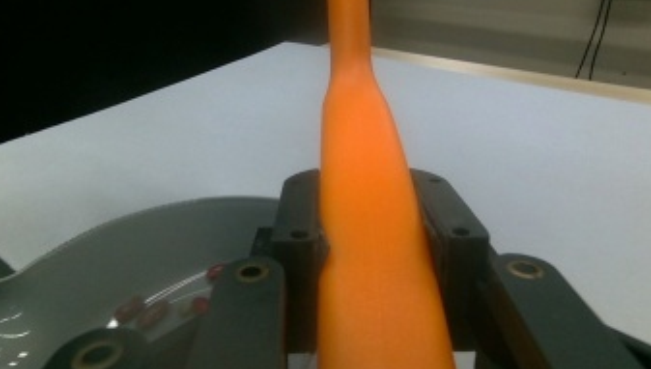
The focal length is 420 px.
Prompt: Which is closest to the camera between the spot at <582, 64> and the point at <369, 217>?
Response: The point at <369, 217>

Prompt: Depth to the spot at <109, 116>, please.
Response: Around 39.4 cm

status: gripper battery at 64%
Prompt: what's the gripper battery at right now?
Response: 64%

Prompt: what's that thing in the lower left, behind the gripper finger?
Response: it's a shiny grey rounded dish or bowl with a few small dark red bits in it.

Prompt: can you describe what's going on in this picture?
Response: a dark gripper is holding a smooth orange tool or handle upright in the middle of the view. there's a rounded grey dish with a few small reddish pieces in it on the left, all over a white tabletop. the background is dark on the upper left, with a couple of thin dark cables at the upper right.

Prompt: quick q: the spot at <78, 254> farther from cam than the spot at <141, 109>? Reply YES or NO.
Response: NO

Prompt: Measure how far the spot at <141, 109> and the point at <369, 217> are from each other.
Response: Around 37.7 cm

